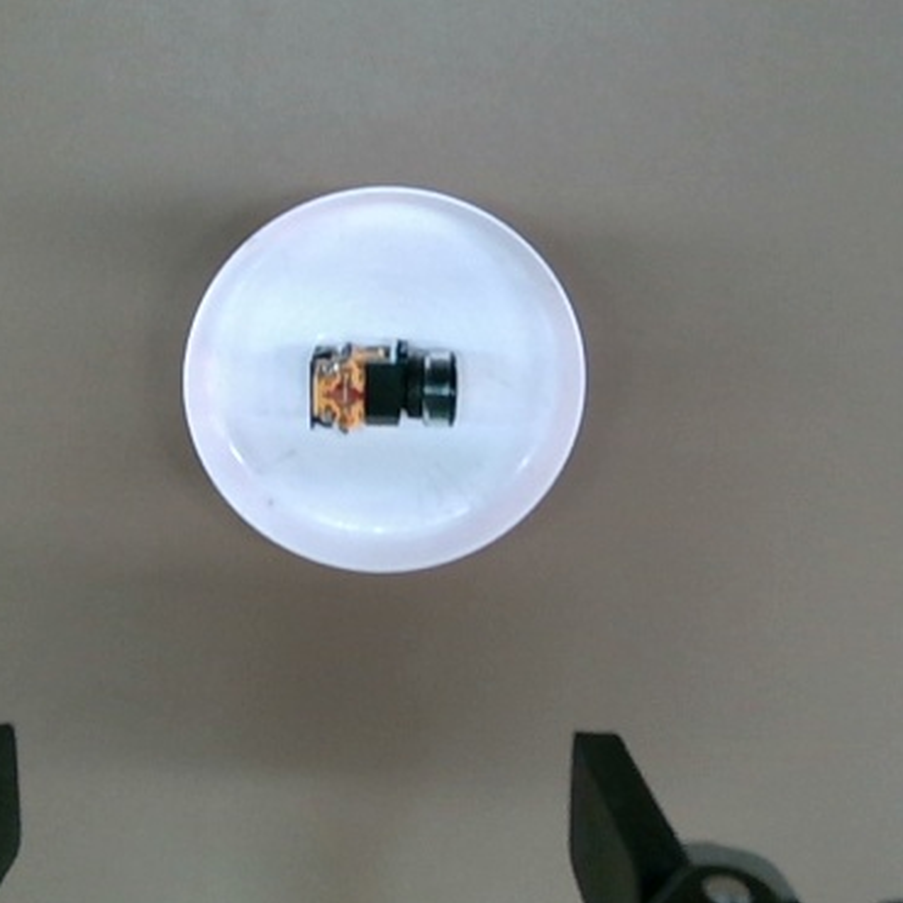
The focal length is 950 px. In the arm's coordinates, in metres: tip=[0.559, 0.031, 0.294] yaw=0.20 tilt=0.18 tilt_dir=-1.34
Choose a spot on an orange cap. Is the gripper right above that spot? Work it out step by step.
Orange cap: pixel (379, 389)
Where the gripper would land: (329, 366)
Gap right in the picture ≈ 0.022 m
Gap up in the picture ≈ -0.009 m
Picture right, in the arm's axes = (cos(yaw), sin(yaw)) = (cos(0.20), sin(0.20)) = (0.980, 0.199)
Picture up, in the arm's axes = (-sin(yaw), cos(yaw)) = (-0.199, 0.980)
Move = gap right · picture right + gap up · picture up = 0.022 · (0.980, 0.199) + (-0.009) · (-0.199, 0.980) = (0.023, -0.004) m
New position = tip + move = (0.559, 0.031) + (0.023, -0.004) = (0.582, 0.027) m
Distance to move = √(0.023² + (-0.004)²) = 0.023 m
Lined up (within 0.02 m)? 0.023 ≥ 0.02, so no
